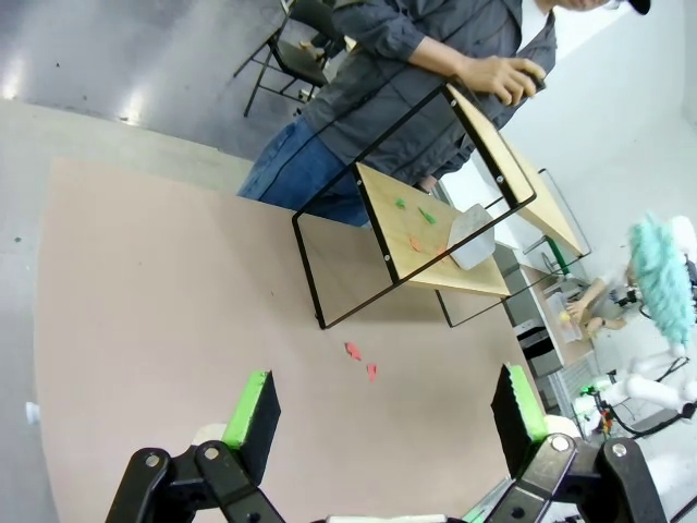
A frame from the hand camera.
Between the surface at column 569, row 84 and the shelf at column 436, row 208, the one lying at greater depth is the surface at column 569, row 84.
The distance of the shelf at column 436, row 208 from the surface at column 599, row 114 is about 2.363 m.
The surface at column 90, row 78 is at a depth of 1.650 m.
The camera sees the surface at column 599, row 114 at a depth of 2.192 m.
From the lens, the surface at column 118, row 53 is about 1.881 m away.
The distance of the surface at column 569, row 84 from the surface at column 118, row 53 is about 2.868 m.
